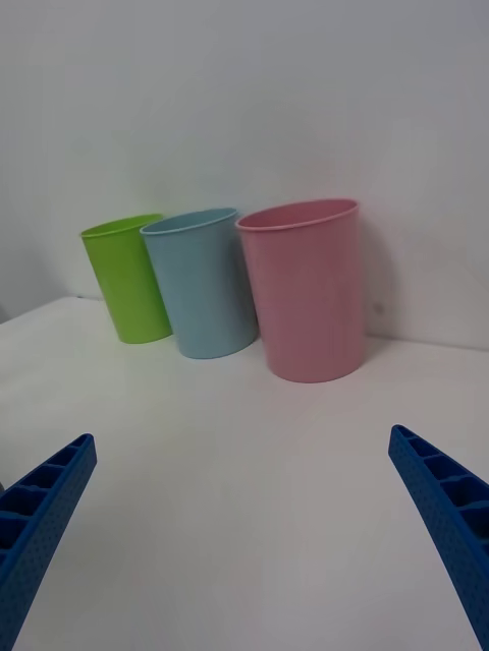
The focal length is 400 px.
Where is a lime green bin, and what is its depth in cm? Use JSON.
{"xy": [128, 278], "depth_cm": 73.7}
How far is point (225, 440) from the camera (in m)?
0.481
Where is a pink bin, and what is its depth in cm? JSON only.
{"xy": [306, 291], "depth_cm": 50.4}
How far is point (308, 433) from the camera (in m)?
0.466
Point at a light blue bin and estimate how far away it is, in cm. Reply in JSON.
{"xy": [205, 283], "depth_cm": 62.4}
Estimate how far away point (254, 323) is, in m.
0.704
